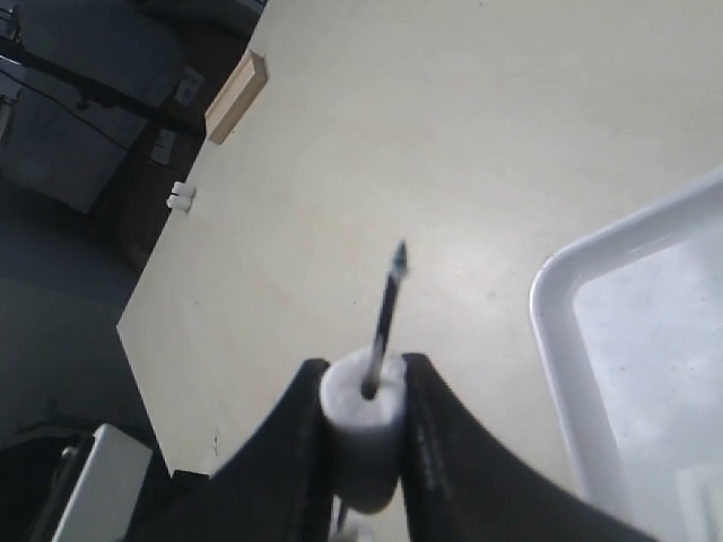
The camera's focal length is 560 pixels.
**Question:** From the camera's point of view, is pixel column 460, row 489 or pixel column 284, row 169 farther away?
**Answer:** pixel column 284, row 169

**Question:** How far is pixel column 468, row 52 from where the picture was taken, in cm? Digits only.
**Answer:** 40

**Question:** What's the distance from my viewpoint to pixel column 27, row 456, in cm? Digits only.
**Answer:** 110

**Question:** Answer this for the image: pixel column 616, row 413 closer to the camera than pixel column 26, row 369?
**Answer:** Yes.

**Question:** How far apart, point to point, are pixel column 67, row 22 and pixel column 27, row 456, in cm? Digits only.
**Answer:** 119

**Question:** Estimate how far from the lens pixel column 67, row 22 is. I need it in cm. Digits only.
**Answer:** 162

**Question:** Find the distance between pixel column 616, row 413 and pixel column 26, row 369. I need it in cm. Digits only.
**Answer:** 141

